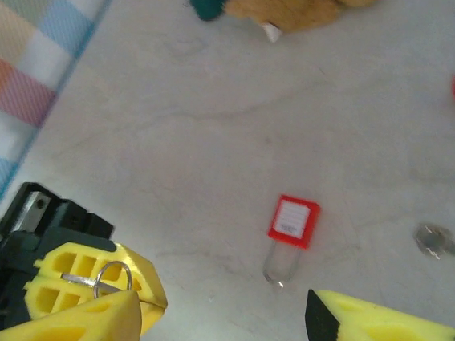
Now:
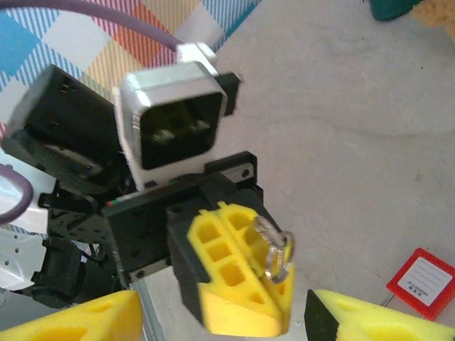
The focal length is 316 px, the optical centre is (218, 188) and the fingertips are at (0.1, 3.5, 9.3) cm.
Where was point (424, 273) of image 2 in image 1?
[290, 213]
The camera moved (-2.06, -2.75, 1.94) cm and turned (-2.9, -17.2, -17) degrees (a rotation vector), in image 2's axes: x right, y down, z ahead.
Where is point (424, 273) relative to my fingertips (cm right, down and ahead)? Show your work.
In image 1: (290, 213)
Lens distortion: small
With the camera's turn undone = (290, 213) rotated by (2.9, 17.2, 17) degrees = (389, 236)
Shift in y = 236 - 273 = -37 px
Pixels from centre = 236 - 188 = 48 px
Depth = (focal length * move down - pixels from centre * move ahead) / shift = (316 * (-2.75) - 48 * 1.94) / (-37) = (-869 - 93.12) / (-37) = -962.12 / (-37) = 26.0 cm
Right of the camera: about 17.2 cm
Down from the camera: about 7.1 cm
Offset = (right, down, depth) - fingertips = (17.2, 7.1, 26.0) - (0.1, 3.5, 9.3) = (17.1, 3.6, 16.7) cm
If I closed now, would that point be between the fingertips? no
